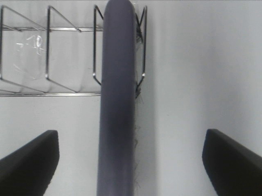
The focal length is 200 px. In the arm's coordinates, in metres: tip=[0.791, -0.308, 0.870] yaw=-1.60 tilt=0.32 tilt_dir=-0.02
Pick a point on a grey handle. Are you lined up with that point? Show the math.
Grey handle: pixel (117, 102)
Going straight down, the gripper lands at: (130, 130)
Gap right in the picture ≈ -0.010 m
Gap up in the picture ≈ 0.021 m
Picture right, in the arm's axes = (cos(yaw), sin(yaw)) = (cos(-1.60), sin(-1.60)) = (-0.029, -1.000)
Picture up, in the arm's axes = (-sin(yaw), cos(yaw)) = (1.000, -0.029)
Move = gap right × picture right + gap up × picture up = -0.010 × (-0.029, -1.000) + 0.021 × (1.000, -0.029) = (0.021, 0.009) m
Goal = tip + move = (0.791, -0.308) + (0.021, 0.009) = (0.812, -0.299) m
Length of the move = √(0.021² + 0.009²) = 0.023 m
Lined up (within 0.02 m)? 0.023 ≥ 0.02, so no
